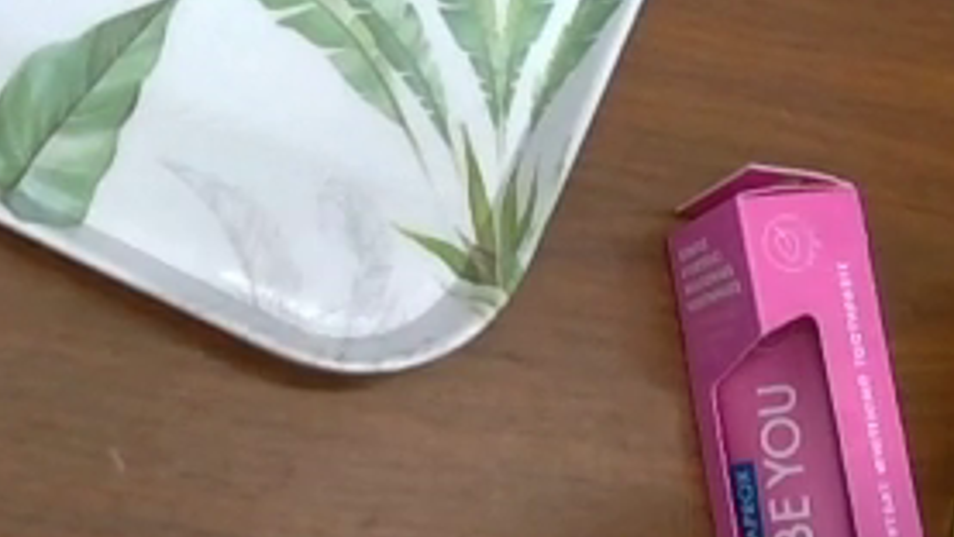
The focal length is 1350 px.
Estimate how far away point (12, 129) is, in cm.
30.7
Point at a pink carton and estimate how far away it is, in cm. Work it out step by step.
Position in the image: (793, 383)
Edges: (703, 459), (899, 424)
Size in pixels = sqrt((899 - 703)^2 + (459 - 424)^2) = 199 px
Real size: about 4.7 cm
Depth = focal length * real size / size in pixels = 1350 * 4.7 / 199 = 31.9 cm
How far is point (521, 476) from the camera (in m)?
0.327
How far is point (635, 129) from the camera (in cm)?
35.0
